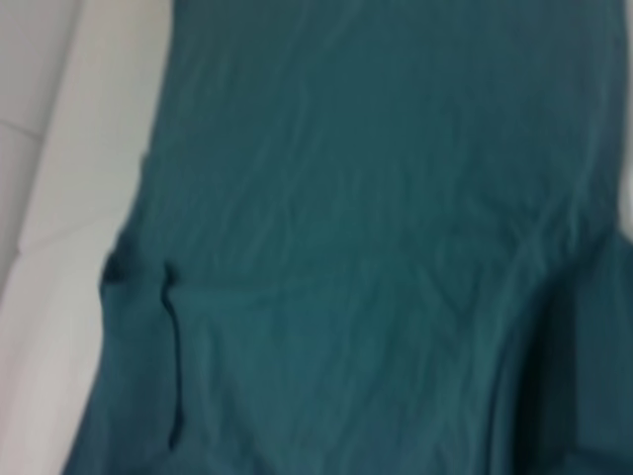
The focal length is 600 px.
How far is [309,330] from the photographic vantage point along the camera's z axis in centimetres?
41.9

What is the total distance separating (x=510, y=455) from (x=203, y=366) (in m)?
0.275

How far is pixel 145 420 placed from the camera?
51.9cm

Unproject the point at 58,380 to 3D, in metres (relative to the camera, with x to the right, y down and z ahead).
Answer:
(-0.293, 0.156, 0.672)

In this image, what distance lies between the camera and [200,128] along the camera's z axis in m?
0.628

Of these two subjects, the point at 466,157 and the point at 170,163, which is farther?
the point at 170,163

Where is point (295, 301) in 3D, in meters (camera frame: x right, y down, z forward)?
(-0.020, 0.045, 0.438)

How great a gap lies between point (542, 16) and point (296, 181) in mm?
213

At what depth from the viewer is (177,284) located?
557 mm

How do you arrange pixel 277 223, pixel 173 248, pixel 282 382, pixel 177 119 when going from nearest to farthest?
pixel 282 382 → pixel 277 223 → pixel 173 248 → pixel 177 119

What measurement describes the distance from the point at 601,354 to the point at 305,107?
0.319m

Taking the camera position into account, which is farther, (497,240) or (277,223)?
(277,223)

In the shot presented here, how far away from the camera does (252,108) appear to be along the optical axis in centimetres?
56.8

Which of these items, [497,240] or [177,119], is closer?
[497,240]

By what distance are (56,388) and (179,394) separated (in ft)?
0.806

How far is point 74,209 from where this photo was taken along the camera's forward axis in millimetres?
805

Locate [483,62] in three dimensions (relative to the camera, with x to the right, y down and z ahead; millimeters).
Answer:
(103, -114, 388)

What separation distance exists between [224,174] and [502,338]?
338 mm

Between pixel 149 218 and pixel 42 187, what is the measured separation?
378mm

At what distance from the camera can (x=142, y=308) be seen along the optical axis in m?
0.574

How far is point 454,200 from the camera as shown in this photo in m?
0.367

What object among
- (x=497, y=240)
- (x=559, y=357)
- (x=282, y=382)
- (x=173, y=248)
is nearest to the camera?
(x=559, y=357)

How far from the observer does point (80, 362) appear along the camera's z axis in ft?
2.127
